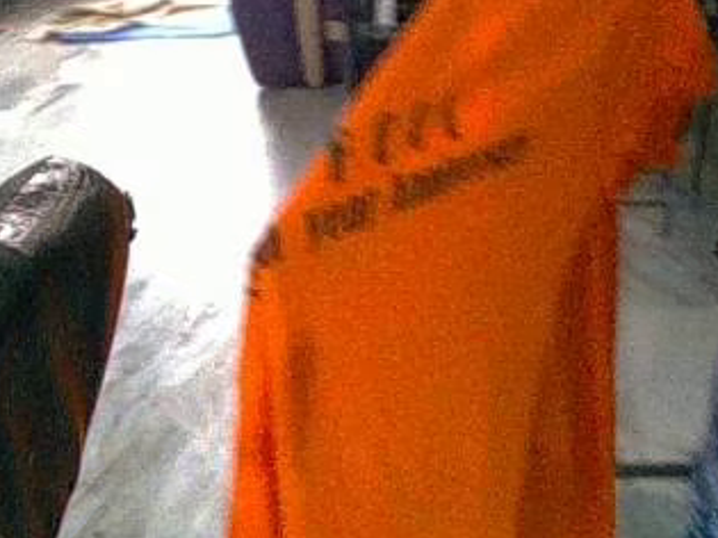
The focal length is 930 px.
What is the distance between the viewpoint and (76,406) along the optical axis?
8.4 centimetres

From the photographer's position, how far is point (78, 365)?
8.5cm

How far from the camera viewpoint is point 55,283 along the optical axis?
3.12 inches

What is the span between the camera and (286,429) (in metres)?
0.486

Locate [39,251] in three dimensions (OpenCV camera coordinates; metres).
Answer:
(-0.027, -0.002, 0.078)

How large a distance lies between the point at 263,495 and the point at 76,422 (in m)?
0.440

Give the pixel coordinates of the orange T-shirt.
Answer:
(457, 333)

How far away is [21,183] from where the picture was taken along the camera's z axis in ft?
0.285

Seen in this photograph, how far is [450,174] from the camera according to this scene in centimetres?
49.1

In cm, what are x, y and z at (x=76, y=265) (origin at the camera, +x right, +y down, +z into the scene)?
(-2.6, 0.0, 8.4)

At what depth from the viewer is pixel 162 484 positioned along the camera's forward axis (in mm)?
1181

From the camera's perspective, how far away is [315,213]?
0.455m
